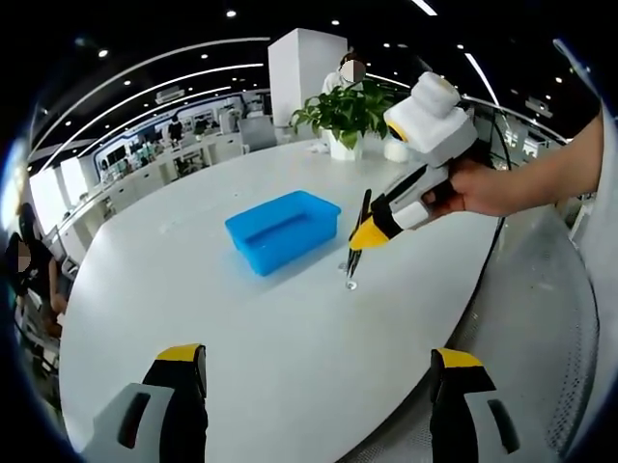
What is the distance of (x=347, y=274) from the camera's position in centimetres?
29.2

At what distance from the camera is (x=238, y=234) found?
13.63 inches

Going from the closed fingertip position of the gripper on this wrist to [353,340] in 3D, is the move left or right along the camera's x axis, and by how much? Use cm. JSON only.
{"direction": "right", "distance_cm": 3.5}

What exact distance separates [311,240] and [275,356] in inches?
7.31

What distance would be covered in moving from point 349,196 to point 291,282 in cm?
29.2

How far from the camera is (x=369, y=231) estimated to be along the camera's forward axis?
205mm

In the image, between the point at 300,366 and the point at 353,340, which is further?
the point at 353,340

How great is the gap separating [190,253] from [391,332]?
0.38 m

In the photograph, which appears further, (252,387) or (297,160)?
(297,160)

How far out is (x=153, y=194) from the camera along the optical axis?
701 mm

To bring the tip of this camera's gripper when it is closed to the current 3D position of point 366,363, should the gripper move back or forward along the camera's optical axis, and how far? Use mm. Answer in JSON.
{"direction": "forward", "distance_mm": 75}

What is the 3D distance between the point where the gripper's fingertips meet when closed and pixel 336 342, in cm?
10.9

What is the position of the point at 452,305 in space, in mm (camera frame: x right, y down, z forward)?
(184, 78, 234)

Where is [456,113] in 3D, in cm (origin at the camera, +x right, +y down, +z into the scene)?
(11.3, -11.3, 11.2)

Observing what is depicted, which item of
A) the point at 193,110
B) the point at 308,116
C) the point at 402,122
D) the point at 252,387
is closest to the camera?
the point at 402,122

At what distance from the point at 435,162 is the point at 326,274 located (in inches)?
8.15

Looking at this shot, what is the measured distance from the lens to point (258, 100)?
14.848 feet

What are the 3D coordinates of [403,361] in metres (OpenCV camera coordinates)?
(0.091, 0.123, 0.186)

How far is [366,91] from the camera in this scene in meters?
0.56

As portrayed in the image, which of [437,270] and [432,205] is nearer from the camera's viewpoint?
[432,205]

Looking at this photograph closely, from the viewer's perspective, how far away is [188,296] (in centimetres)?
26.6

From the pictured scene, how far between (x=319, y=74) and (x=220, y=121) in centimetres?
162.6

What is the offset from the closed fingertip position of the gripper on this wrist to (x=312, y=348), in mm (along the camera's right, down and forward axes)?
(-12, 52, 92)

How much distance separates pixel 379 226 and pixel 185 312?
0.936 feet

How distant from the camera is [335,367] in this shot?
18.9 centimetres

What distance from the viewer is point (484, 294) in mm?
238

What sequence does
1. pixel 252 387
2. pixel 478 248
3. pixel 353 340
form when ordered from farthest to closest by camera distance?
pixel 478 248, pixel 353 340, pixel 252 387
